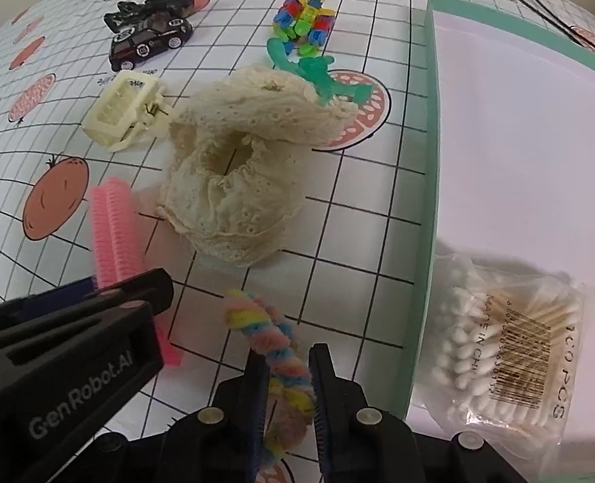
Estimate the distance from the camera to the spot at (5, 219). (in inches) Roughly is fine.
Approximately 8 inches.

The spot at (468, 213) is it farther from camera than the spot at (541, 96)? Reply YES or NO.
NO.

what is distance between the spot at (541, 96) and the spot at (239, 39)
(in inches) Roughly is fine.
Approximately 9 inches.

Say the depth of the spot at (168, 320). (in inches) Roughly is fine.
Approximately 6 inches.

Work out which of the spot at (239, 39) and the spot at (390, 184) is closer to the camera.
The spot at (390, 184).

